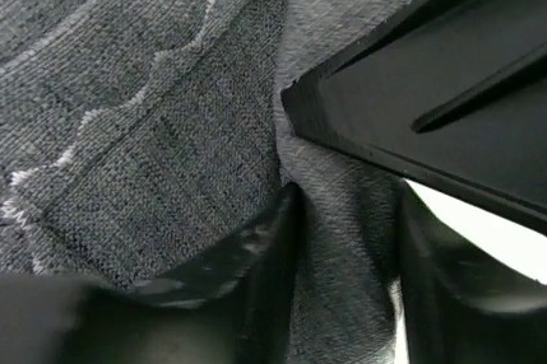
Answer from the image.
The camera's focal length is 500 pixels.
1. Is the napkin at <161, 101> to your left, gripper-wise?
Yes
